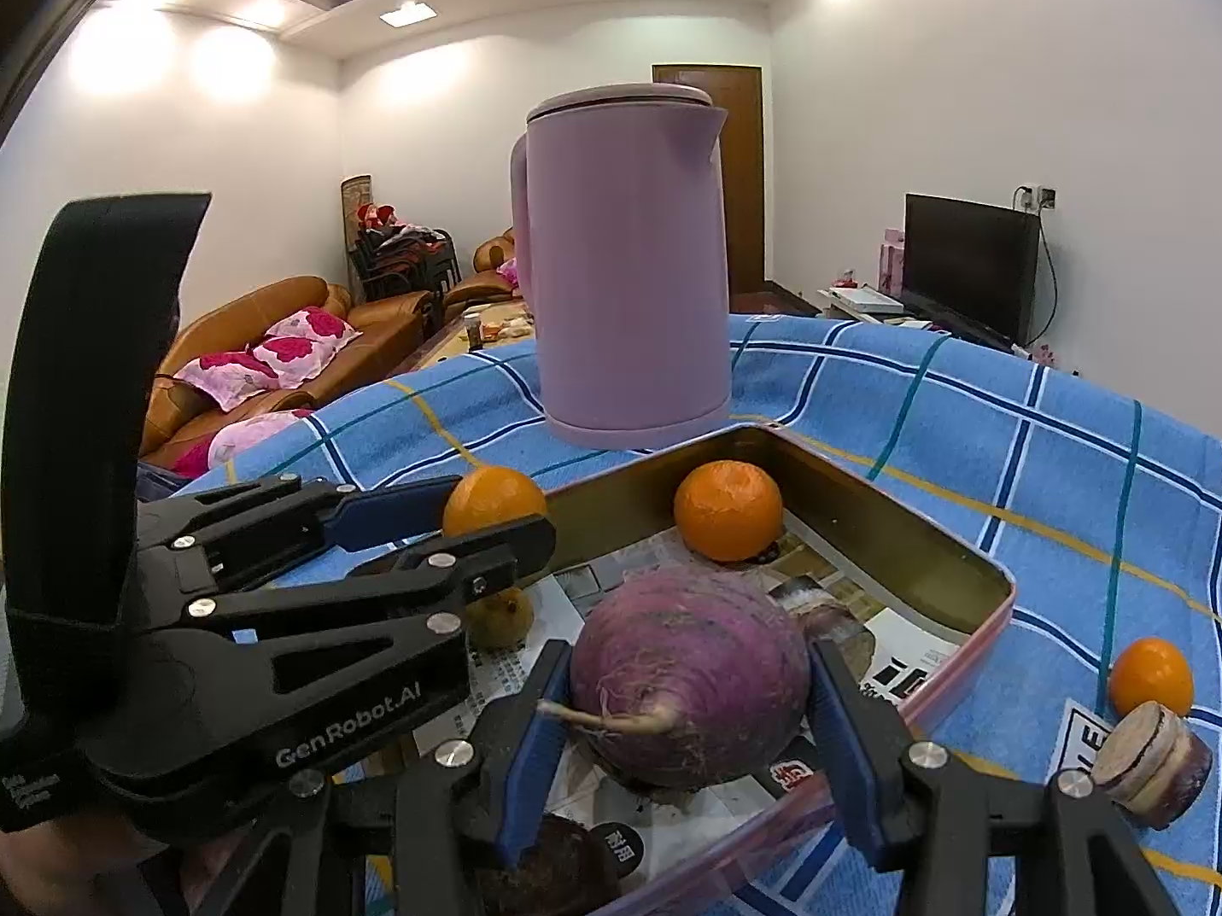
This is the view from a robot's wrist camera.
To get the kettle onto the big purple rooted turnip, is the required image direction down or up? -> down
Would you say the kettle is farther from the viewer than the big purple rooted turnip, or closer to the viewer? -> farther
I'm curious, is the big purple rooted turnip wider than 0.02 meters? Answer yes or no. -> yes
